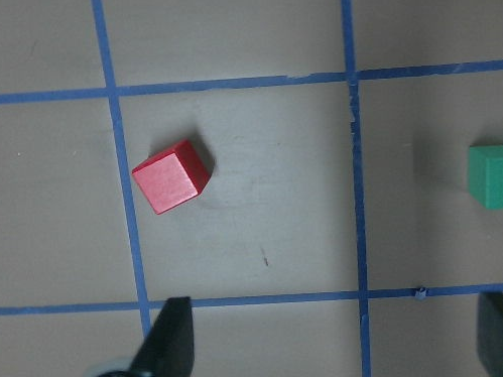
1. Compute the depth of the red block in camera coordinates. Give it in cm. Return JSON.
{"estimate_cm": 43}
2. How wide is the red block, so I know how far to open the claw in cm? Return JSON.
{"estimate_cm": 6}
